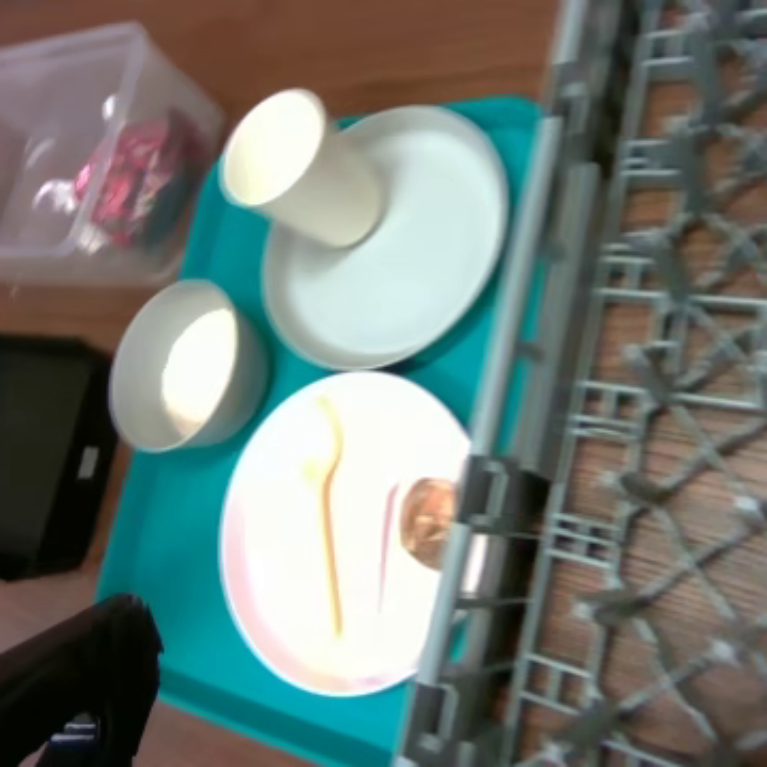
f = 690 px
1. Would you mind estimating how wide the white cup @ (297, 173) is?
Looks like 0.067 m.
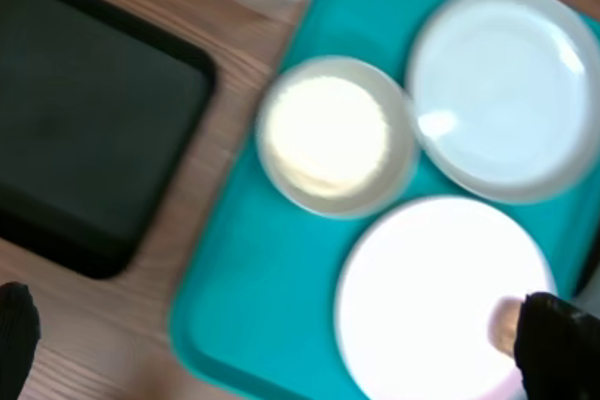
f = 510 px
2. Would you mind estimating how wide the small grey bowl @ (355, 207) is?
Looks like 0.122 m.
